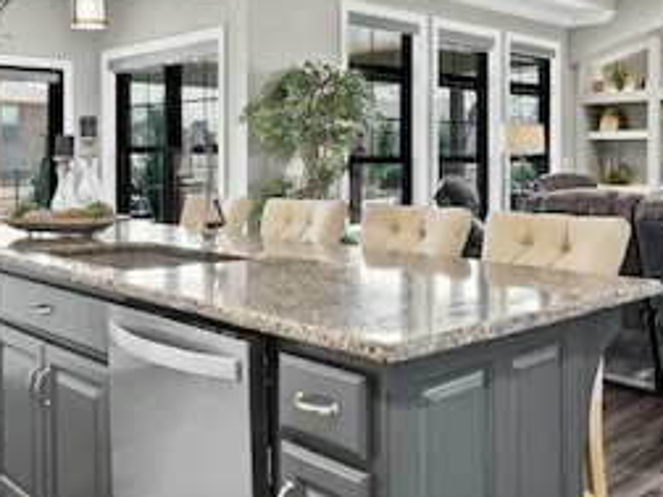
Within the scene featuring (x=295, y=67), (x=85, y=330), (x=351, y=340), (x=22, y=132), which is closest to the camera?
(x=351, y=340)

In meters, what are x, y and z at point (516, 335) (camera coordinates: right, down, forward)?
(0.37, 0.17, 1.63)

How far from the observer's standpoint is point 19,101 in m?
6.90

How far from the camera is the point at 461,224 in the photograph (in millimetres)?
2732

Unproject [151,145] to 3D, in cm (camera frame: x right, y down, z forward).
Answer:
(-156, -91, 714)

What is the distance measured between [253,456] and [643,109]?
7805 millimetres

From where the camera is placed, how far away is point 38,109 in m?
7.03

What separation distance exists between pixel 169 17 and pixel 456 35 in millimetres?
2558

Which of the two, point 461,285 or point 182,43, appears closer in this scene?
point 461,285

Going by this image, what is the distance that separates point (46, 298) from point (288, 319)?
1.14 m

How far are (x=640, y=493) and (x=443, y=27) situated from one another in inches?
194

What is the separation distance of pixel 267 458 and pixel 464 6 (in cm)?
629

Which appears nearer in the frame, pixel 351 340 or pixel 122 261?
pixel 351 340

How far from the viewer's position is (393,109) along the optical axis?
6896mm

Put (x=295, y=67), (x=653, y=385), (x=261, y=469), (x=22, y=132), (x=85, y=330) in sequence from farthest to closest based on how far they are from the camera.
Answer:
(x=22, y=132), (x=295, y=67), (x=653, y=385), (x=85, y=330), (x=261, y=469)

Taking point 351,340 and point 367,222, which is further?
point 367,222

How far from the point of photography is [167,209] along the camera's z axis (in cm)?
704

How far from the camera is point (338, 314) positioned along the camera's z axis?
5.19ft

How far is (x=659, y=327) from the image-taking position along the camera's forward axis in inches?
151

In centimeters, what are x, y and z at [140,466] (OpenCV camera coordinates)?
(-43, 49, 197)

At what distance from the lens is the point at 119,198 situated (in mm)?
7457

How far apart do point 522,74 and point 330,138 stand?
11.5 ft

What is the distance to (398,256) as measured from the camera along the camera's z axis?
2.58 m
